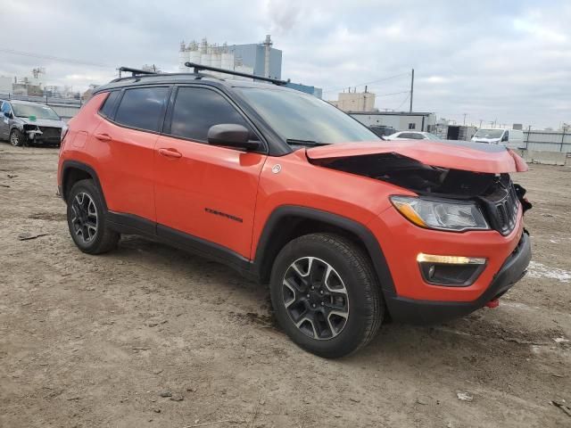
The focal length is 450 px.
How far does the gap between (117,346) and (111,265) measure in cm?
165

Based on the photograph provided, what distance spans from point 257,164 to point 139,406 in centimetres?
164

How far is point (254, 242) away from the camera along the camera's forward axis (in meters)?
3.11

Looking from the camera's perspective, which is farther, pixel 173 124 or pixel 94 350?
pixel 173 124

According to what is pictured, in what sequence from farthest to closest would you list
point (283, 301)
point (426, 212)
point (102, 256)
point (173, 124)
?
point (102, 256), point (173, 124), point (283, 301), point (426, 212)

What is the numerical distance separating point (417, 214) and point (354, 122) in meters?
2.00

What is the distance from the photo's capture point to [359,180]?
265cm

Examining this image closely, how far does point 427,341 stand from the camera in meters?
3.25

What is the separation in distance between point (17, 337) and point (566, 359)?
370 cm

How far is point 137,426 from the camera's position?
7.23 ft

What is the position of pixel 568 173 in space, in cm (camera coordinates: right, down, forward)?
(1281, -184, 2036)

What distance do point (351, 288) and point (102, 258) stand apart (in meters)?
2.97

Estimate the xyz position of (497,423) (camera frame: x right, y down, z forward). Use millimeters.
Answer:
(1124, 1110, 2389)

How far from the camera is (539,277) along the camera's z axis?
4719 millimetres

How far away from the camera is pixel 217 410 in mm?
2348

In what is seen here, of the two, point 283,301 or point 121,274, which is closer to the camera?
point 283,301

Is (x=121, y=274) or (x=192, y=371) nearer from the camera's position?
(x=192, y=371)

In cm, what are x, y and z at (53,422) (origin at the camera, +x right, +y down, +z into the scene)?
(-114, 102, 220)

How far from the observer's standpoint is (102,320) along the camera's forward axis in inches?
128

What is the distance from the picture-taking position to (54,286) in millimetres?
3799

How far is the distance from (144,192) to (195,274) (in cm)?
93

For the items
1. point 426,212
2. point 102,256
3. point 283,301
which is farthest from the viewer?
point 102,256

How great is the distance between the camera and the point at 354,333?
105 inches
